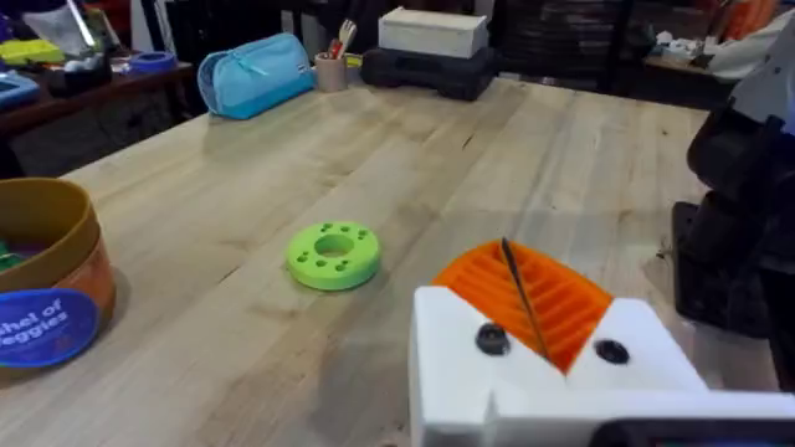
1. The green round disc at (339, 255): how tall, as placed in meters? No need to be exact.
0.02
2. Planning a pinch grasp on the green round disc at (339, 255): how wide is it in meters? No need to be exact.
0.08
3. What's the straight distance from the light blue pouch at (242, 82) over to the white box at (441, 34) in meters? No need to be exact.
0.37
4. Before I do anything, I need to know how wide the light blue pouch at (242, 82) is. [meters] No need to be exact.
0.11
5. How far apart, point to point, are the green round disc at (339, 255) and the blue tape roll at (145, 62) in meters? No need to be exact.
1.17
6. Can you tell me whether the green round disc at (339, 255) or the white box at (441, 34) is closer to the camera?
green round disc
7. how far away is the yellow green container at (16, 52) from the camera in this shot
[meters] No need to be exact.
1.29
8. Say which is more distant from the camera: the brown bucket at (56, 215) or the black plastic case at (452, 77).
black plastic case
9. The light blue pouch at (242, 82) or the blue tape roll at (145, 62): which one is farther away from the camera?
blue tape roll
